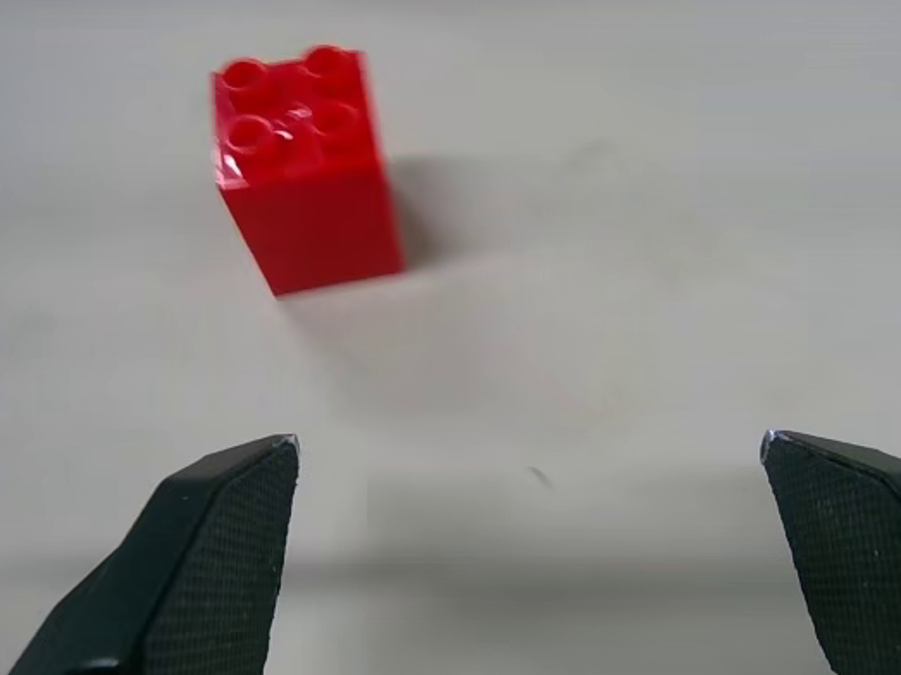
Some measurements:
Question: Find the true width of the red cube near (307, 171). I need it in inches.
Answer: 1.2 inches

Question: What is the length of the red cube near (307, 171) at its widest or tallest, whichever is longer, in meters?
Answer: 0.047 meters

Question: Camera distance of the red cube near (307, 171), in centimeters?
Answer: 13.0 centimeters

